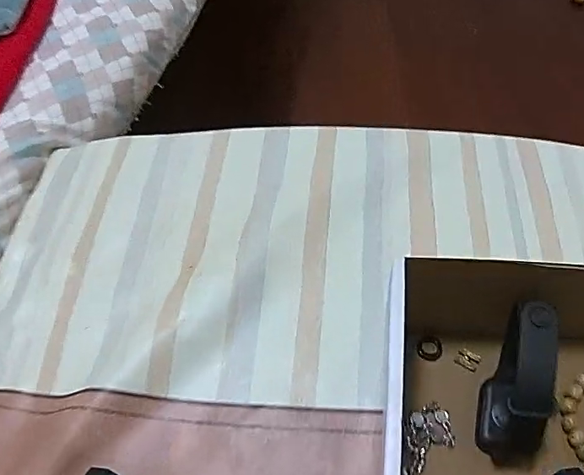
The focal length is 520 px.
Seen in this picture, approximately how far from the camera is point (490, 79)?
107.5 cm

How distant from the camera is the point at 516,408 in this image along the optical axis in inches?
7.52

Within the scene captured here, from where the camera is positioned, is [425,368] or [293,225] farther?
[293,225]

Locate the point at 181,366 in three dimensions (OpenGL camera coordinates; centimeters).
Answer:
(-5.9, -6.7, -26.5)

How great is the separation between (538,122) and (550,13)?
0.555 metres

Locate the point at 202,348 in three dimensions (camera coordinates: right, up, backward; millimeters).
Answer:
(-48, -58, -270)

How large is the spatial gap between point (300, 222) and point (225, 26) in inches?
45.27

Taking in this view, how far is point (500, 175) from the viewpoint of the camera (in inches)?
12.82

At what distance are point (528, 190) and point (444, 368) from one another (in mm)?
144

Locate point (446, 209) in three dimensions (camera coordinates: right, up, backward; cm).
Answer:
(9.5, 1.9, -31.2)

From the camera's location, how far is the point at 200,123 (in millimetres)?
1054

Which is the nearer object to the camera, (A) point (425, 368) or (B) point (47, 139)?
(A) point (425, 368)

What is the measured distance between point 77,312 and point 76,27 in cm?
34.2

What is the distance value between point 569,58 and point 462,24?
289 millimetres

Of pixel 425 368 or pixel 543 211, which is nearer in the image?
pixel 425 368

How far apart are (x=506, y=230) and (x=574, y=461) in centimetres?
14.4

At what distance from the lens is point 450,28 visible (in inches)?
47.98

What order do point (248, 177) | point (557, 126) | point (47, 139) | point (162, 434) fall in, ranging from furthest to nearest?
point (557, 126), point (47, 139), point (248, 177), point (162, 434)

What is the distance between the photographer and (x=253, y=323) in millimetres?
277

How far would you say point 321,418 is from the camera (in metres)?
0.242

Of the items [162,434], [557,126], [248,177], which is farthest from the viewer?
[557,126]

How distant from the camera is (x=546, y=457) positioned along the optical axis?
8.39 inches

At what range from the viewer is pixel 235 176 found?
34.7 cm
